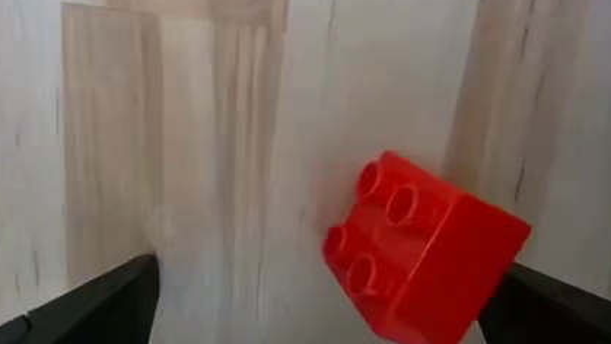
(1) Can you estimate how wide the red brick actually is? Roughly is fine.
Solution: ~3 cm.
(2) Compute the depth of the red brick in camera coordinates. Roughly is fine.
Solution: ~8 cm.
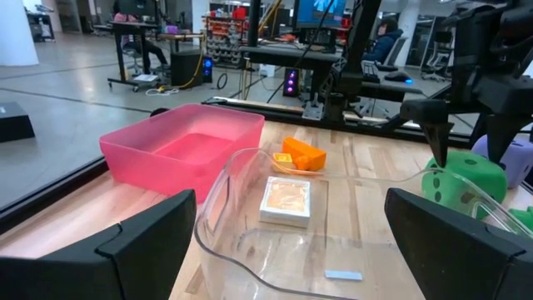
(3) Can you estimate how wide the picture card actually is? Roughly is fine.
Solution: ~6 cm.
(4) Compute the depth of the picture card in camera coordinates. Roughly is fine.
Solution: ~37 cm.
